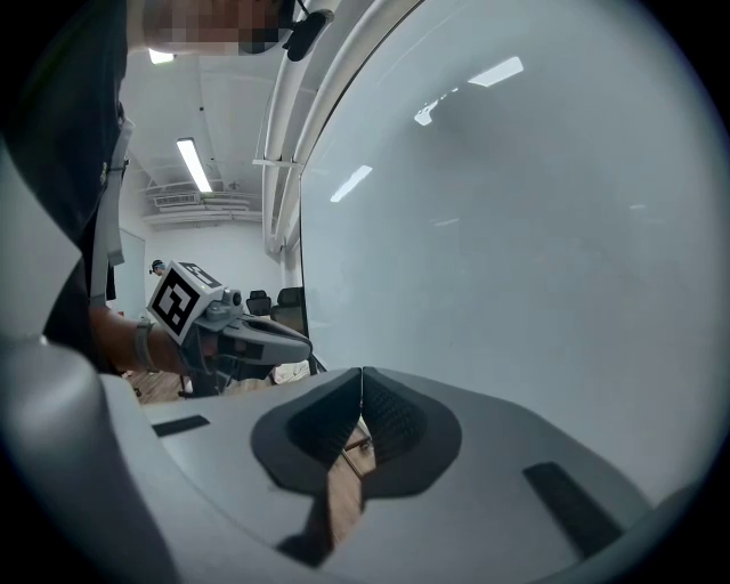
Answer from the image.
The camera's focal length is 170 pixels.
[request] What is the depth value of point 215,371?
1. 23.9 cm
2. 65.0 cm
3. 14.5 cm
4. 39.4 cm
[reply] 3
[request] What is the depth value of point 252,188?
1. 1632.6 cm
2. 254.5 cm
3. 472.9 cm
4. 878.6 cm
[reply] 2
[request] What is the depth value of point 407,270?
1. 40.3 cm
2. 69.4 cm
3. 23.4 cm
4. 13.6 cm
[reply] 3
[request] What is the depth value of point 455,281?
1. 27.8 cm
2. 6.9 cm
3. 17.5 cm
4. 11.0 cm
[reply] 3
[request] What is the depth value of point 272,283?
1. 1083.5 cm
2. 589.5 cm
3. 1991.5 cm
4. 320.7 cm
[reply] 4
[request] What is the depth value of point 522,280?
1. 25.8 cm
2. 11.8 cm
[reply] 2
